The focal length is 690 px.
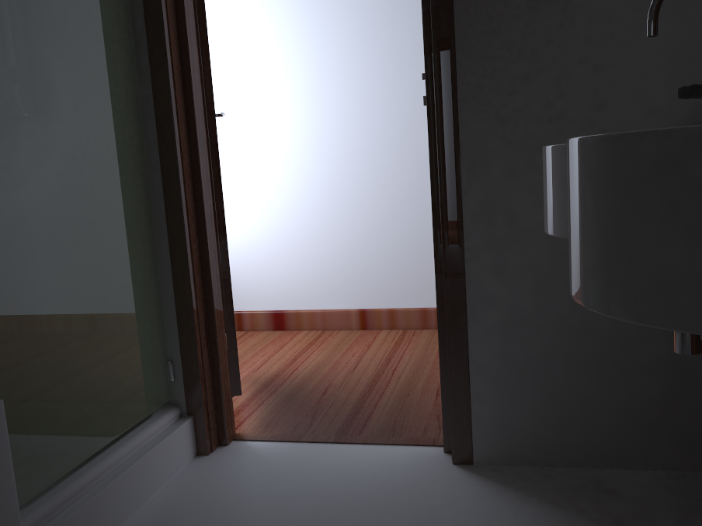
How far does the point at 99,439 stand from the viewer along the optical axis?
1.74 m

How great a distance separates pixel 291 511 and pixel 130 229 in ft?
2.88

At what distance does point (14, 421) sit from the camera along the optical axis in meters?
1.45

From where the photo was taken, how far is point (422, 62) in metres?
3.34

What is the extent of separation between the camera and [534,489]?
177cm

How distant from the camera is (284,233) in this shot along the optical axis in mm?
3632

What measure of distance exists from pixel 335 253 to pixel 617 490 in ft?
6.87

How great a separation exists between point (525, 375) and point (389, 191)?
1.76 meters

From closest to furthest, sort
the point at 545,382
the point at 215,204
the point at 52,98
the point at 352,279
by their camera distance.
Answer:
1. the point at 52,98
2. the point at 545,382
3. the point at 215,204
4. the point at 352,279

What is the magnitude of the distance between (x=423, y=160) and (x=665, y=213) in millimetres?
2889

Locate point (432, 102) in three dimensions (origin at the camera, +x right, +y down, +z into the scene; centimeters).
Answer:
(22, -44, 188)

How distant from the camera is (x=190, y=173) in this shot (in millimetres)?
2065

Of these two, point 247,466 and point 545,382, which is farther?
point 247,466

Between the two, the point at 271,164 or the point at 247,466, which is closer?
the point at 247,466

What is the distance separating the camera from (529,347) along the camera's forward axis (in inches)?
72.8

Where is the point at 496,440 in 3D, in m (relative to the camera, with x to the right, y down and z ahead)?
(0.40, 0.49, 1.91)

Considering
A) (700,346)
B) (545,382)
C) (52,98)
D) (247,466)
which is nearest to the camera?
(700,346)

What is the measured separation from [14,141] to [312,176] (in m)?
2.14

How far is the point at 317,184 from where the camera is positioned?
3.55 m

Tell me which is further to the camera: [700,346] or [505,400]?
[505,400]

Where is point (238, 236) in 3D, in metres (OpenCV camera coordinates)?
(-0.61, -0.14, 3.69)

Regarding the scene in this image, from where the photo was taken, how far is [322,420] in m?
2.35

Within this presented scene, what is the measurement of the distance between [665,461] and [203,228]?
57.3 inches
